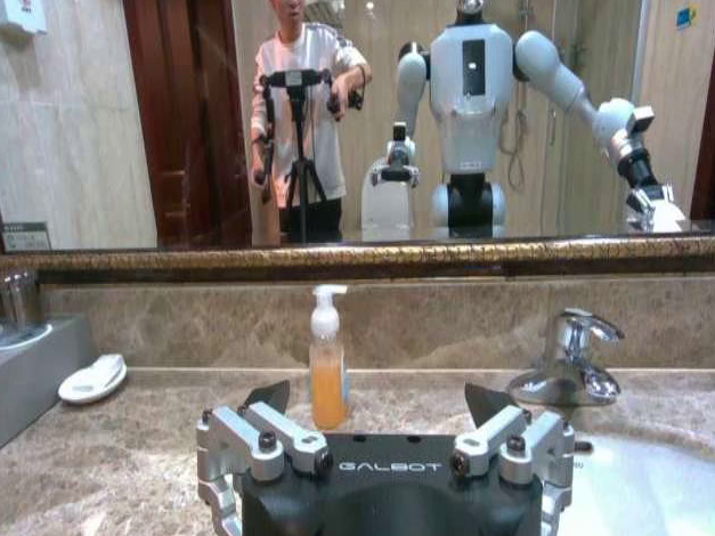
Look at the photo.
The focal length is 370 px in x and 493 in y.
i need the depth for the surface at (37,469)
48.3cm
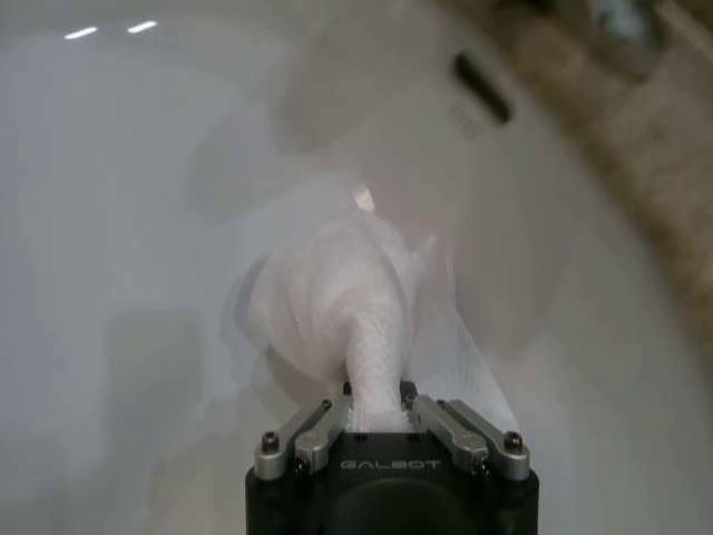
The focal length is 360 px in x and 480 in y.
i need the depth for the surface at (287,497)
11.5cm
